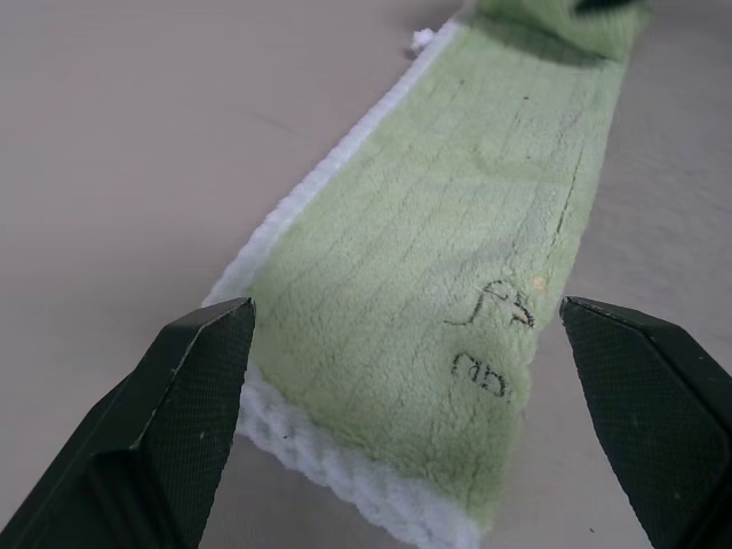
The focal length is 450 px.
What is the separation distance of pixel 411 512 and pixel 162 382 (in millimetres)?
67

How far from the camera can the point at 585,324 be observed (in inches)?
3.74

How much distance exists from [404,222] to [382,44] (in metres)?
0.145

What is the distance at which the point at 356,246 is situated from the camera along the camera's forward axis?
15.3cm

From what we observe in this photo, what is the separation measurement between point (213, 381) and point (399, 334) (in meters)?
0.064

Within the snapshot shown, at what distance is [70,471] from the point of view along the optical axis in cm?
5.5

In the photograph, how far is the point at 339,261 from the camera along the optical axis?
0.149m

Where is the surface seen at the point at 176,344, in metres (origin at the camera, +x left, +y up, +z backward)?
(0.030, -0.011, -0.071)

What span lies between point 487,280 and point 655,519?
0.083m

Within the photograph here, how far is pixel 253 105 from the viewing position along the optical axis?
21.5 cm

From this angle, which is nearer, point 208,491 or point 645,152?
point 208,491

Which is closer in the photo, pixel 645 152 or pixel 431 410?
pixel 431 410

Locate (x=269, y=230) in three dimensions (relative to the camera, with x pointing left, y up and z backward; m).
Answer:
(0.034, 0.016, -0.159)

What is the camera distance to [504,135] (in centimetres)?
20.4

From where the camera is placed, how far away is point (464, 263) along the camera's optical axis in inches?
5.86

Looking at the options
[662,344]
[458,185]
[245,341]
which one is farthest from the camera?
[458,185]

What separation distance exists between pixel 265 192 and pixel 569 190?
123 millimetres

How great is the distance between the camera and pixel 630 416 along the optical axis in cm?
7.7

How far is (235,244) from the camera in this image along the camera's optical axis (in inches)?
6.16

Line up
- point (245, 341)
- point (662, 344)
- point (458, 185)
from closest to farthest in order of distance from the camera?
point (662, 344) → point (245, 341) → point (458, 185)

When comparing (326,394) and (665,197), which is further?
(665,197)

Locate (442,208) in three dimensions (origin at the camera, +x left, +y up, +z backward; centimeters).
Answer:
(-2.8, 2.5, -16.8)

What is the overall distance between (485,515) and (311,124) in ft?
0.557
